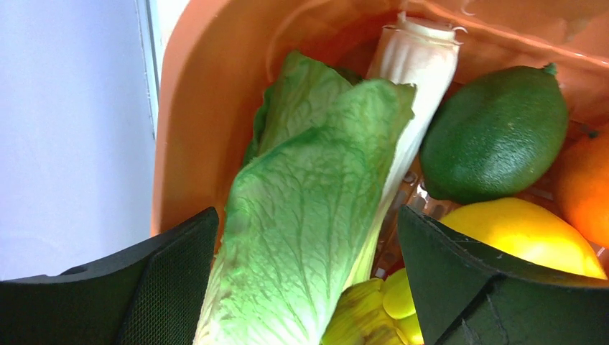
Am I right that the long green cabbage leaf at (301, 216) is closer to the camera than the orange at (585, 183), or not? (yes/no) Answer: Yes.
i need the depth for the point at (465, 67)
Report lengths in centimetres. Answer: 18.2 centimetres.
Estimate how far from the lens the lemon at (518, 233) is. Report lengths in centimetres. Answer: 14.4 centimetres.
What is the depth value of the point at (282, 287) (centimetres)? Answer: 13.4 centimetres.
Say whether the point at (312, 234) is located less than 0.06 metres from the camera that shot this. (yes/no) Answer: No.
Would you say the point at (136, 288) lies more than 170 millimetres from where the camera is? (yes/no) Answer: No.
